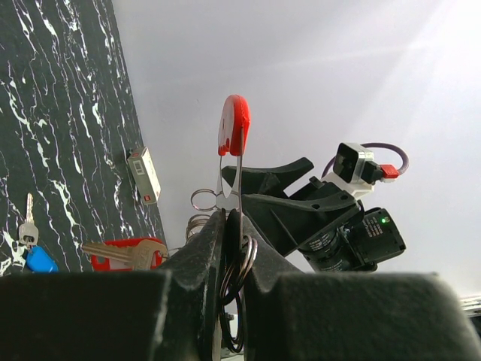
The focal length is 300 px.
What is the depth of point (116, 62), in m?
0.639
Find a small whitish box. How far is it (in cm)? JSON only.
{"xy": [144, 174], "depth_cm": 62.3}
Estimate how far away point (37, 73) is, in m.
0.350
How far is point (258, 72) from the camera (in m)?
0.759
